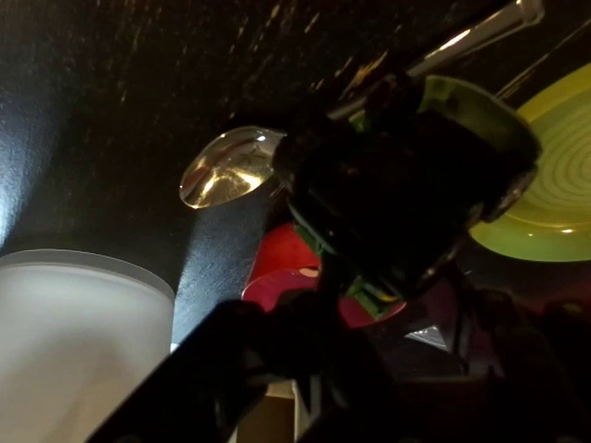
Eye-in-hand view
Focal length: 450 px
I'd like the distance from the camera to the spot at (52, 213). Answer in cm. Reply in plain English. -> The distance from the camera to the spot at (52, 213) is 32.1cm.
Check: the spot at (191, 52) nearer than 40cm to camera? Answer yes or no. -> Yes
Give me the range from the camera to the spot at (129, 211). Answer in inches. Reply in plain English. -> The camera is separated from the spot at (129, 211) by 12.4in.
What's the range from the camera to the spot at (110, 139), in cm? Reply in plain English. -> The spot at (110, 139) sits 25.4cm from the camera.
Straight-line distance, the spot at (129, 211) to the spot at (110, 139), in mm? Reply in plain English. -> A string stretched from the spot at (129, 211) to the spot at (110, 139) would measure 74mm.
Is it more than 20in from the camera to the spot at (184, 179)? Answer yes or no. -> No
